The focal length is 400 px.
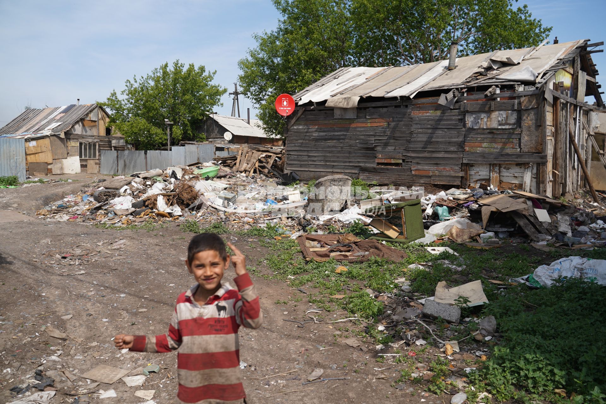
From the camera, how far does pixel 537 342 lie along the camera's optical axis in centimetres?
360

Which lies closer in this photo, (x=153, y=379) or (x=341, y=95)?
(x=153, y=379)

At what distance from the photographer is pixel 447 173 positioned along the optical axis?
12.8 metres

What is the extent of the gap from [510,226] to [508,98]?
4304 millimetres

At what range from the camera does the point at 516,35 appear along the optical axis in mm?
24312

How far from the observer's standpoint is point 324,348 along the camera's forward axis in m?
4.25

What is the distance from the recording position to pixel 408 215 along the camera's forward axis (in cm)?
835

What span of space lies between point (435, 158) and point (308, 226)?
5575 millimetres

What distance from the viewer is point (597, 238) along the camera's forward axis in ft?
28.0

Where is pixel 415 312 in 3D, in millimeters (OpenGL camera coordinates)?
(1351, -1328, -4832)

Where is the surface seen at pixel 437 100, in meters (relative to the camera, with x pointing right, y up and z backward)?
(4.31, 3.24, -12.87)

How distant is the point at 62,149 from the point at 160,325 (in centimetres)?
2446

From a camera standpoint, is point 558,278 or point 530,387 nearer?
point 530,387

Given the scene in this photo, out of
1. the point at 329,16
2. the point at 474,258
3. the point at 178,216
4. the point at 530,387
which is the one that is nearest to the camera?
the point at 530,387

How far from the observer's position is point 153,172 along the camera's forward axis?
16.5m

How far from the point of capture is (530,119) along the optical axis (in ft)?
36.4

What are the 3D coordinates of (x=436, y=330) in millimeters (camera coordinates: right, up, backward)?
(1460, -1415, -4406)

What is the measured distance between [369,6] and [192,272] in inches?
1037

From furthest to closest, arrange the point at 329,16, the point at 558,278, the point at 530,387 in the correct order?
the point at 329,16 > the point at 558,278 > the point at 530,387

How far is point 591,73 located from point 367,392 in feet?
55.5

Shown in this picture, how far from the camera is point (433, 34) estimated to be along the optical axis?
2469cm

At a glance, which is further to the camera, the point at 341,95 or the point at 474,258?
the point at 341,95

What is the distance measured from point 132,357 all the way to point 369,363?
2361 mm
